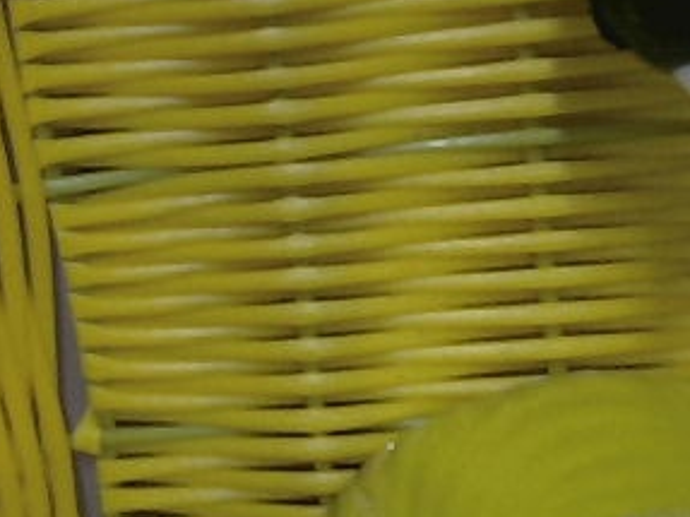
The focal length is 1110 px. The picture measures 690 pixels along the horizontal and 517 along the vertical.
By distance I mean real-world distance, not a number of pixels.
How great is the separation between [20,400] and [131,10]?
61mm

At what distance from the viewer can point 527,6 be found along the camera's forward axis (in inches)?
6.67

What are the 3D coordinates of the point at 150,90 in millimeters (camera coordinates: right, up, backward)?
(-29, 26, -166)

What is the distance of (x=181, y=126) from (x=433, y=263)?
0.04m

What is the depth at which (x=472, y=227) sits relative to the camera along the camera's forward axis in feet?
0.58

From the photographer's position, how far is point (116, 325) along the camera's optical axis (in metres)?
0.17

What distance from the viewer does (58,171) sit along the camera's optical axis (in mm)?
169

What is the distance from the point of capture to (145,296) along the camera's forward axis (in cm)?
17.2

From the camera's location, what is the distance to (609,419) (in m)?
0.17

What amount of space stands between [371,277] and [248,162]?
26mm

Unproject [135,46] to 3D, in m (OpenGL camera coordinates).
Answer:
(-0.031, 0.032, -0.164)

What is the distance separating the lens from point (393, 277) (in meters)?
0.17

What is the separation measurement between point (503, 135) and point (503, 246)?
17mm

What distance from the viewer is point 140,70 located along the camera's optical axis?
0.539 ft

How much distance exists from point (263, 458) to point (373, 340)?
0.087ft

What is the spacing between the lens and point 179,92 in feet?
0.54

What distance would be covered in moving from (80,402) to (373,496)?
50 mm

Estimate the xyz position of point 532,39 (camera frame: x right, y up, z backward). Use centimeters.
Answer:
(2.8, 3.3, -16.8)
